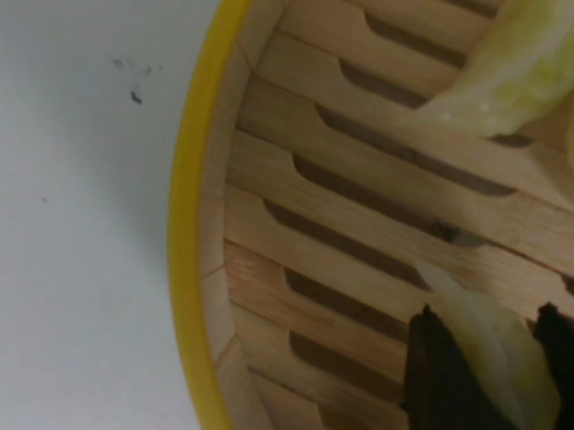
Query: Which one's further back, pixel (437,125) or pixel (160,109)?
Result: Comparing how far pixel (437,125) and pixel (160,109) are from the camera, the farther is pixel (160,109).
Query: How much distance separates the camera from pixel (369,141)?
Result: The z-distance from the camera to pixel (369,141) is 14.0 centimetres.
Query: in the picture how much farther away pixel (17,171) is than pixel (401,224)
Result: Relative to the camera, pixel (17,171) is deeper than pixel (401,224) by 3.3 centimetres.
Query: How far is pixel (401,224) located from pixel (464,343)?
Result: A string stretched from pixel (401,224) to pixel (464,343) would measure 3.4 centimetres.
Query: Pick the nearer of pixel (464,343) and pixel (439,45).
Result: In this photo, of pixel (464,343) and pixel (439,45), the one closer to the camera is pixel (464,343).
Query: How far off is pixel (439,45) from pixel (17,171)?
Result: Measured in 3D, the distance from pixel (17,171) to pixel (439,45) is 13.1 centimetres.
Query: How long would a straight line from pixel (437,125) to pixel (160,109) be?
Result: As the crow flies, pixel (437,125) to pixel (160,109) is 8.4 centimetres.
